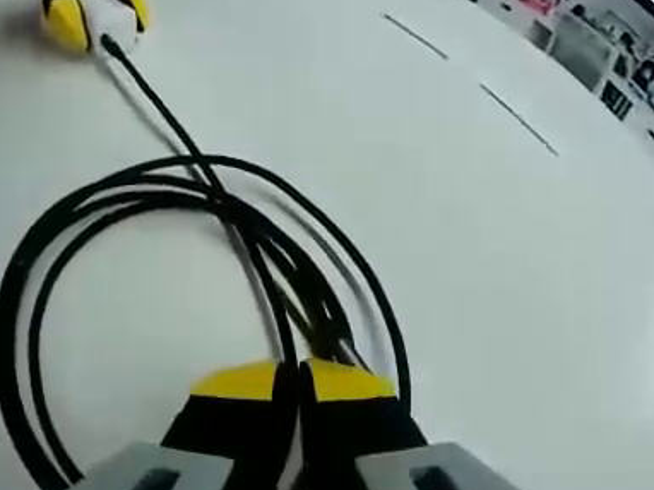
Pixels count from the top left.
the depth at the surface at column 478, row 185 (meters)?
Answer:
0.244 meters
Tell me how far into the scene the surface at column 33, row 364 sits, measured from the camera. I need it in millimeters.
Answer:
97 millimeters
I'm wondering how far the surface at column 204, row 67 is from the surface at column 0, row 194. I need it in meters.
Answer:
0.167 meters
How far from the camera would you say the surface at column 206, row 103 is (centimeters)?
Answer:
20.6 centimeters
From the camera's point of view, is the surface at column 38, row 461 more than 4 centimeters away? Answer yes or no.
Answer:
yes
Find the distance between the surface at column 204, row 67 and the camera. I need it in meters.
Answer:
0.229 meters
